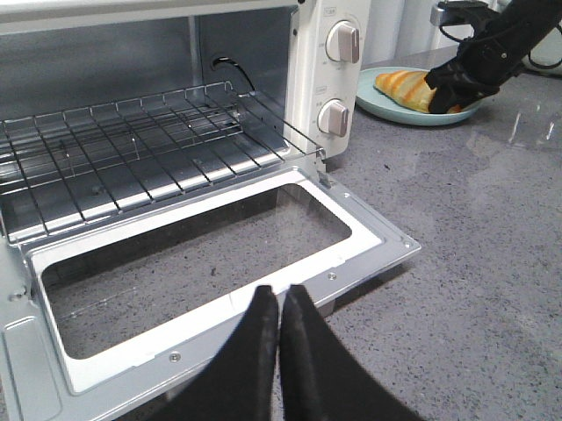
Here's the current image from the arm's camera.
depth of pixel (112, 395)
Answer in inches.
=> 9.1 in.
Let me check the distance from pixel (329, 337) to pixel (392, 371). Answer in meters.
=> 0.229 m.
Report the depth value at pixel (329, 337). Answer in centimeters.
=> 8.5 cm.
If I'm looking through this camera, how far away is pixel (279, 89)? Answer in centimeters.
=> 42.6 cm.
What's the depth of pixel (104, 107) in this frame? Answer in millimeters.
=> 500 mm.
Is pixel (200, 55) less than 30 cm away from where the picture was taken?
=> No.
